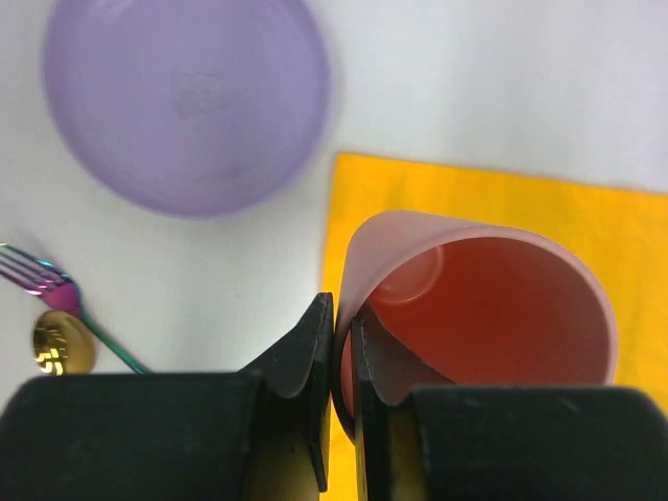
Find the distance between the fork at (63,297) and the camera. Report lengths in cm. 30.5
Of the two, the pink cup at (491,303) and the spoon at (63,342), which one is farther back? spoon
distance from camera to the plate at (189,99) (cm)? 31.1
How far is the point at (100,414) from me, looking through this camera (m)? 0.032
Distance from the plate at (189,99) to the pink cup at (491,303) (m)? 0.265
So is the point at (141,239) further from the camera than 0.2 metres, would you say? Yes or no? Yes
